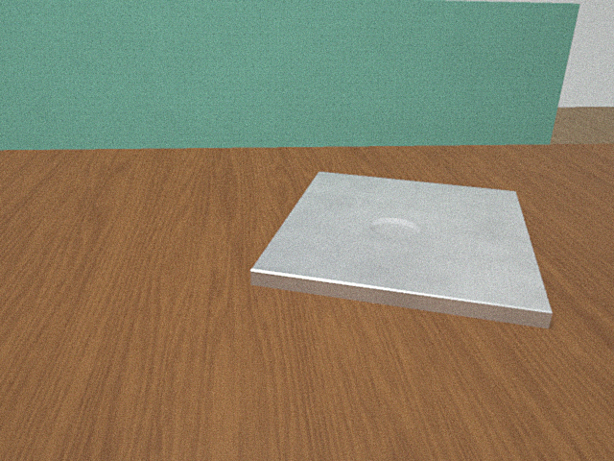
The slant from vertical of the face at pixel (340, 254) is 90 deg.
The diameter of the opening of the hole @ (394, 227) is 0.028 m.
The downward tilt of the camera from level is 25 deg.
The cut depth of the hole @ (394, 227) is 0.003 m.
